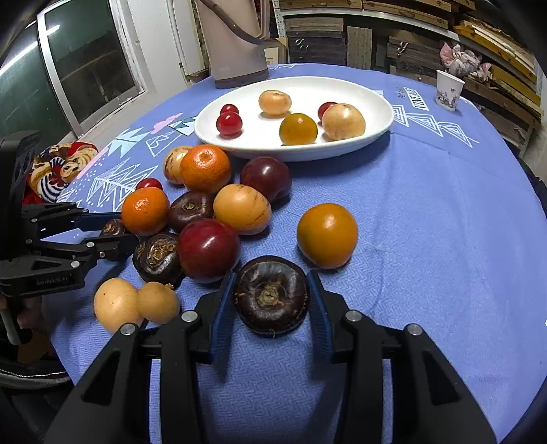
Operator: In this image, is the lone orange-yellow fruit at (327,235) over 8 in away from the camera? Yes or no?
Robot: No
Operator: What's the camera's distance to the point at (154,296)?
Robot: 4.2 in
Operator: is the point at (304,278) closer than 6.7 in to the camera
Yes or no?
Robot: Yes
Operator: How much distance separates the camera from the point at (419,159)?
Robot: 7.3 in
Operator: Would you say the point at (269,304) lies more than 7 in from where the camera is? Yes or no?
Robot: No
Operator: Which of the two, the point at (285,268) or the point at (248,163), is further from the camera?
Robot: The point at (248,163)
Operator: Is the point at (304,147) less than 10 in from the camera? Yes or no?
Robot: Yes
